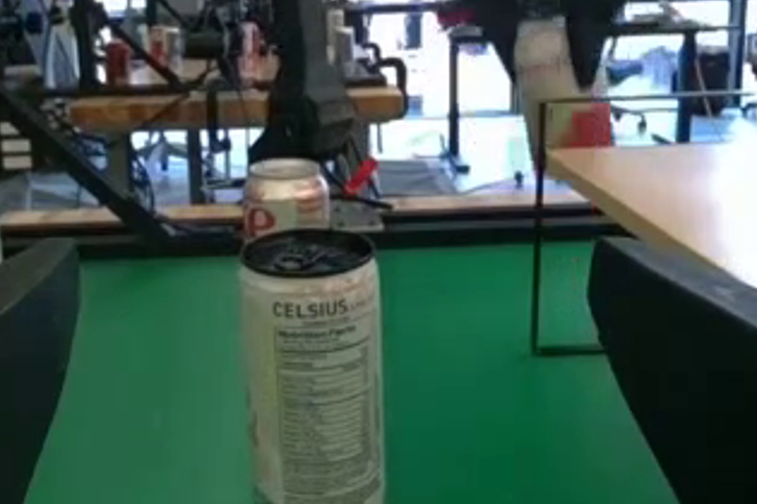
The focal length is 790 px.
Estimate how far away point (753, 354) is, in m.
0.077
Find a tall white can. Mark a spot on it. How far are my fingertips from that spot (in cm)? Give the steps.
Where the fingertips would meet: pixel (355, 282), depth ≈ 10.9 cm
Tall white can: pixel (308, 267), depth ≈ 27.6 cm
Ahead = object depth − fingertip depth = 27.6 − 10.9 = 16.7 cm
Right of the fingertips ≈ 0.0 cm
Down from the fingertips ≈ 2.3 cm
Straight-line distance = √(ahead² + right² + down²) = √(16.7² + 0.0² + 2.3²) = 16.9 cm
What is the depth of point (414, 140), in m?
4.069
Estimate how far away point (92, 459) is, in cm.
48.3
